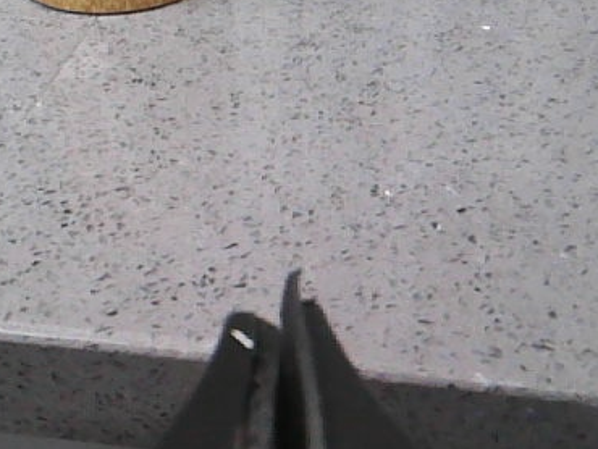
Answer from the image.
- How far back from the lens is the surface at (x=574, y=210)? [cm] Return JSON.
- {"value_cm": 21.5}
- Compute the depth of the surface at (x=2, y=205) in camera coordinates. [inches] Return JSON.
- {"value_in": 8.5}
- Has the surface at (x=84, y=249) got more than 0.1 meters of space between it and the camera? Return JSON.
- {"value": true}
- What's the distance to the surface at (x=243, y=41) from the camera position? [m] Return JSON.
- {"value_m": 0.288}
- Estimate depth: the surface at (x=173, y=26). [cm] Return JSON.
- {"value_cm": 29.7}
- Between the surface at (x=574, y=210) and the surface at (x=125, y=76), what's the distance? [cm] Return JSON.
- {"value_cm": 15.0}
